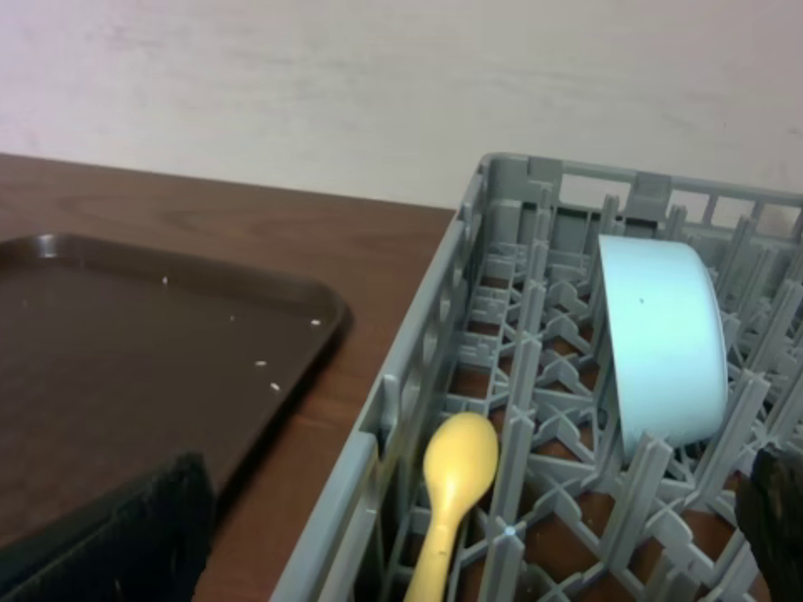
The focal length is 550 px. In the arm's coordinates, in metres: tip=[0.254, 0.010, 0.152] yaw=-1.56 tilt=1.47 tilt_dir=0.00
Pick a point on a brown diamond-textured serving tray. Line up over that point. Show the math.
Brown diamond-textured serving tray: pixel (129, 353)
Where the gripper would land: below the image
Offset right in the image ≈ -0.216 m
Offset up in the image ≈ 0.222 m
Image right, in the arm's axes = (cos(yaw), sin(yaw)) = (cos(-1.56), sin(-1.56)) = (0.011, -1.000)
Image up, in the arm's axes = (-sin(yaw), cos(yaw)) = (1.000, 0.011)
Move = offset right × image right + offset up × image up = -0.216 × (0.011, -1.000) + 0.222 × (1.000, 0.011) = (0.220, 0.218) m
New position = tip + move = (0.254, 0.010) + (0.220, 0.218) = (0.474, 0.228) m
Length of the move = √(0.220² + 0.218²) = 0.310 m
Already lined up (within 0.02 m)? 0.310 ≥ 0.02, so no
